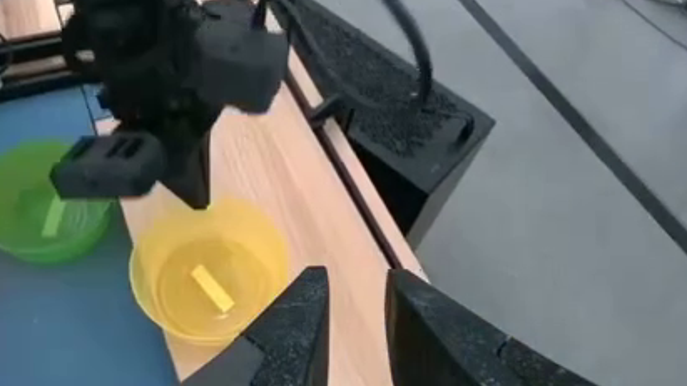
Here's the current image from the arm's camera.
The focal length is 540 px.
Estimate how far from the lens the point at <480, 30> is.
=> Approx. 208.1 cm.
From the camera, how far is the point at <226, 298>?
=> Approx. 43.1 cm.
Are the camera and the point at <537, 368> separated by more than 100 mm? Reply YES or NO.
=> NO.
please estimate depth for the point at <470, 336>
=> Approx. 7.5 cm.
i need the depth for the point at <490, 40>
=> Approx. 205.8 cm.
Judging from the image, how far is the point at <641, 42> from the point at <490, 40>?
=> Approx. 63.8 cm.
